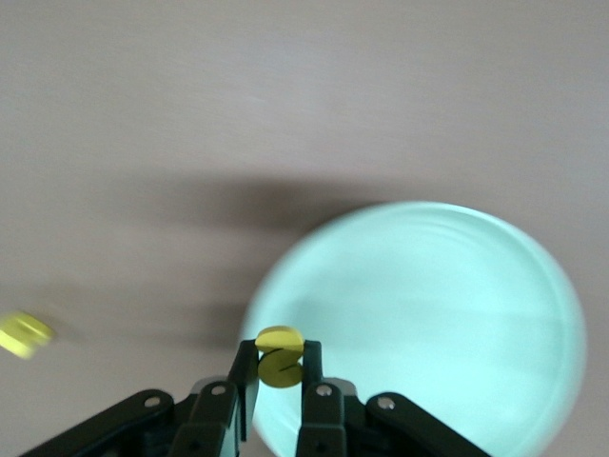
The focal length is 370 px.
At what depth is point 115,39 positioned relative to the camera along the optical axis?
0.200 metres

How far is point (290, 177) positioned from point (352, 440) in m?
0.146

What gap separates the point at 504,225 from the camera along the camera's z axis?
8.12 inches

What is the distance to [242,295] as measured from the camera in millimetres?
231

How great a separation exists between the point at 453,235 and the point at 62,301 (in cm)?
24.5

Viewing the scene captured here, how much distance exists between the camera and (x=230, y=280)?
22.9 centimetres

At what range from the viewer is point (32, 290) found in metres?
0.228

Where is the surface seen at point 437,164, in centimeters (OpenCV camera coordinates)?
(7.7, -3.9, 21.8)

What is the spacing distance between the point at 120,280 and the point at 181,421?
0.146 m

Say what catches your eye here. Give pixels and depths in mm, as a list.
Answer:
- green plate [428,315]: 233 mm

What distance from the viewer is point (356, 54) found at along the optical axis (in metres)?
0.204

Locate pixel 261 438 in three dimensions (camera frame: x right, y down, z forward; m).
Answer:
(-0.031, 0.144, 0.252)

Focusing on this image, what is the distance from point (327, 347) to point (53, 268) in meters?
0.177

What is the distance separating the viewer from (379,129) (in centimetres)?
21.3

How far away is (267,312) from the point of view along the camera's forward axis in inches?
8.22

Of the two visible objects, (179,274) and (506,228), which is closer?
(506,228)

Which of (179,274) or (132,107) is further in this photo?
(179,274)
